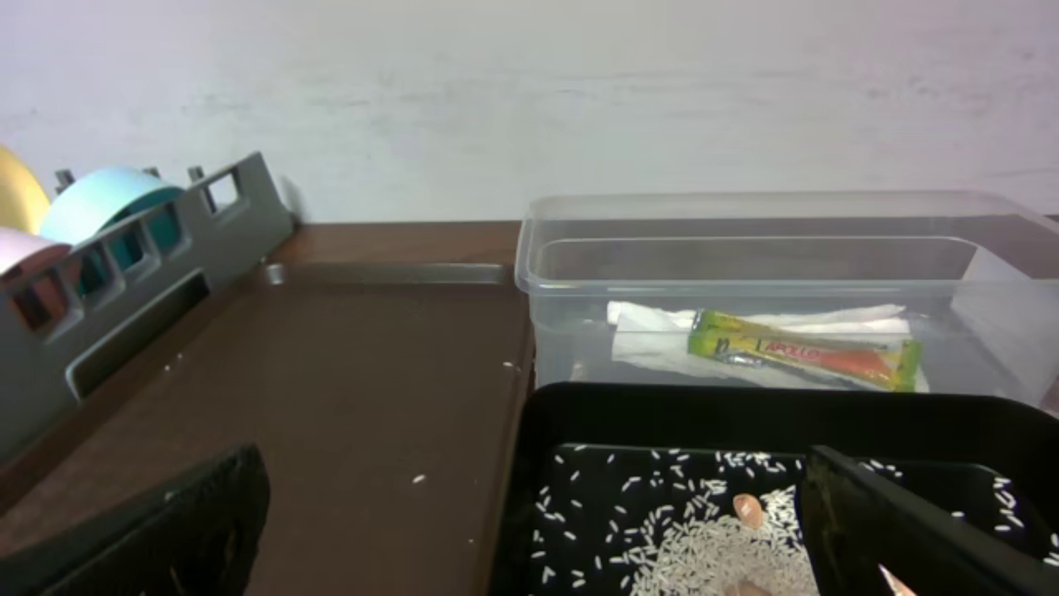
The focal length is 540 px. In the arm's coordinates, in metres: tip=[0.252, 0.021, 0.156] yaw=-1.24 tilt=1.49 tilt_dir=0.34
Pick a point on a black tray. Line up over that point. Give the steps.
Black tray: pixel (953, 439)
Where the gripper would land: below the picture
Gap right in the picture ≈ 0.217 m
Gap up in the picture ≈ 0.150 m
Picture right, in the arm's axes = (cos(yaw), sin(yaw)) = (cos(-1.24), sin(-1.24)) = (0.325, -0.946)
Picture up, in the arm's axes = (-sin(yaw), cos(yaw)) = (0.946, 0.325)
Move = gap right × picture right + gap up × picture up = 0.217 × (0.325, -0.946) + 0.150 × (0.946, 0.325) = (0.212, -0.157) m
New position = tip + move = (0.252, 0.021) + (0.212, -0.157) = (0.464, -0.136) m
Distance to move = √(0.212² + (-0.157)²) = 0.264 m
Lined up already (within 0.02 m)? 0.264 ≥ 0.02, so no
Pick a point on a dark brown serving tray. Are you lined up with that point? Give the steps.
Dark brown serving tray: pixel (351, 365)
Where the gripper would land: below the picture
Gap right in the picture ≈ -0.144 m
Gap up in the picture ≈ 0.255 m
Picture right, in the arm's axes = (cos(yaw), sin(yaw)) = (cos(-1.24), sin(-1.24)) = (0.325, -0.946)
Picture up, in the arm's axes = (-sin(yaw), cos(yaw)) = (0.946, 0.325)
Move = gap right × picture right + gap up × picture up = -0.144 × (0.325, -0.946) + 0.255 × (0.946, 0.325) = (0.194, 0.219) m
New position = tip + move = (0.252, 0.021) + (0.194, 0.219) = (0.446, 0.240) m
Distance to move = √(0.194² + 0.219²) = 0.293 m
Lined up (within 0.02 m)? 0.293 ≥ 0.02, so no
